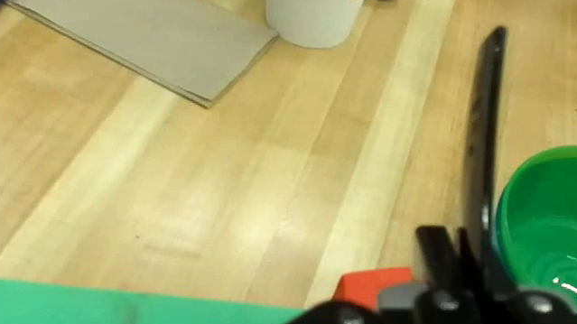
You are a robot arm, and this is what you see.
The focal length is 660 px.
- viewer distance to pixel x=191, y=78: 401 mm
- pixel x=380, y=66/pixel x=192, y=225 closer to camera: pixel x=192, y=225
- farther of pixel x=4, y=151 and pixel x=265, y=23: pixel x=265, y=23
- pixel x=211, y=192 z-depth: 352 mm
